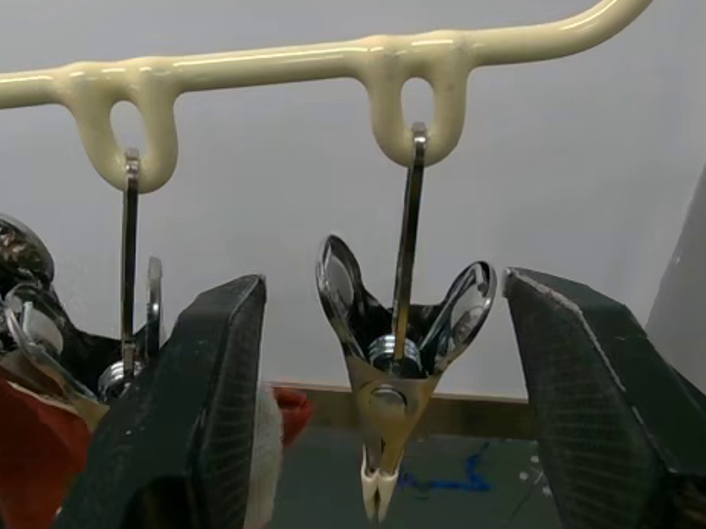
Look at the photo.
**Question:** Which one is closer to the lens, the spot at (679, 183) or the empty metal clip seen at (395, 366), in this image?
**Answer:** the empty metal clip seen at (395, 366)

**Question:** Depth comparison between the spot at (584, 352) and the spot at (392, 441): which is farther?
**Answer:** the spot at (392, 441)

**Question:** Which is further off, the spot at (633, 340) or the spot at (378, 409)?
**Answer:** the spot at (378, 409)

**Question:** Does the spot at (537, 395) appear deeper in the image than the spot at (369, 387)?
**Answer:** no

**Question:** Can you measure the empty metal clip seen at (395, 366) to the spot at (584, 352)?
**Answer:** around 52mm

